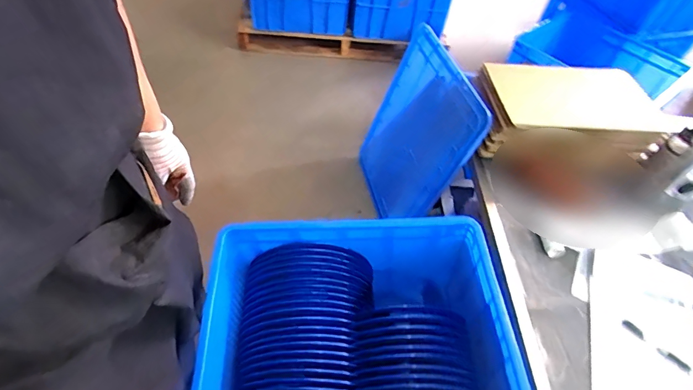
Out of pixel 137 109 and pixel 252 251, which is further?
pixel 252 251

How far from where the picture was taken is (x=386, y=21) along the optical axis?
193.1cm

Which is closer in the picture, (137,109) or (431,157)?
(137,109)

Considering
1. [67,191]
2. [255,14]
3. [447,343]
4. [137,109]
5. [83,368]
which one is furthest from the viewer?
[255,14]

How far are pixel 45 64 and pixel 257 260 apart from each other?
2.650ft

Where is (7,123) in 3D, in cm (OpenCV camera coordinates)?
(-16.4, -3.5, 19.3)

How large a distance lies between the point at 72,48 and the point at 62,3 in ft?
0.08

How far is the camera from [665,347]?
759 mm

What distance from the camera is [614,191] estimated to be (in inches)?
39.83

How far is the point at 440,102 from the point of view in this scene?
115.3 cm

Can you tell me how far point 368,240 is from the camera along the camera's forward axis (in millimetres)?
942

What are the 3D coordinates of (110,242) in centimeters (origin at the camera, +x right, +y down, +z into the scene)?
(-23.7, 4.8, 40.0)

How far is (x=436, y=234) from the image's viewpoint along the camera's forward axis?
0.90 m

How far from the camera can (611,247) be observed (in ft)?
3.40

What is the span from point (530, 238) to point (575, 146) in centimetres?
25.1

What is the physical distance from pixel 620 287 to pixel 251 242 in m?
0.81

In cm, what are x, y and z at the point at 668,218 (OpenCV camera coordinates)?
(78.0, 5.7, 96.6)

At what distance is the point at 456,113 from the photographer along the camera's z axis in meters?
1.08

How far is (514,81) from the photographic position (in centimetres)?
113.7

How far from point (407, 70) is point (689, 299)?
0.95 metres

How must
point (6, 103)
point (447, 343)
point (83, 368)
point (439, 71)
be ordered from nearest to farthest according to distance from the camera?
point (6, 103) < point (83, 368) < point (447, 343) < point (439, 71)

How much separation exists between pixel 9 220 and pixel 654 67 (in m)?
2.10
